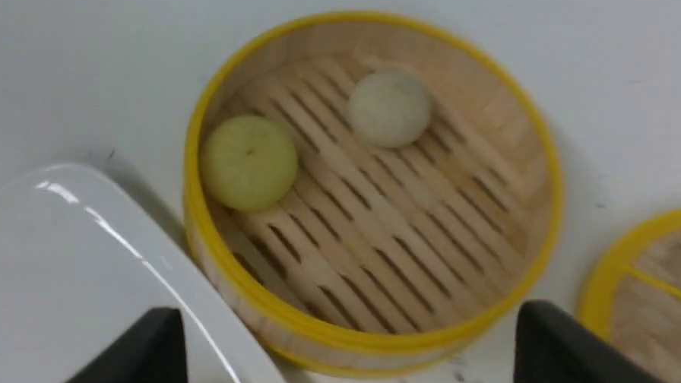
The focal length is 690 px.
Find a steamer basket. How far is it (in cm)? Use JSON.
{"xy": [369, 273], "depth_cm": 40.0}
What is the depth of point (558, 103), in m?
0.512
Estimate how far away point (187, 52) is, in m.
0.489
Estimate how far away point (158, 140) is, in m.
0.451
